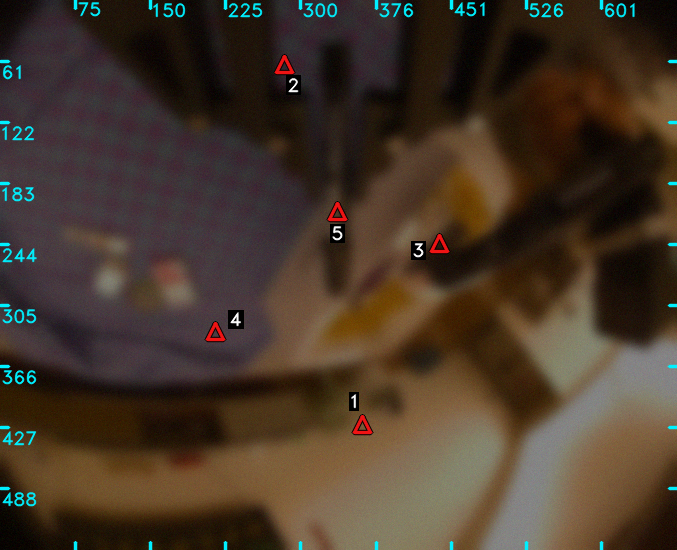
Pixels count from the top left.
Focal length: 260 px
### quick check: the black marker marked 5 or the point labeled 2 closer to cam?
The black marker marked 5

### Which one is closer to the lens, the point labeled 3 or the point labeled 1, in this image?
The point labeled 3

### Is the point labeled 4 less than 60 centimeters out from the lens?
Yes

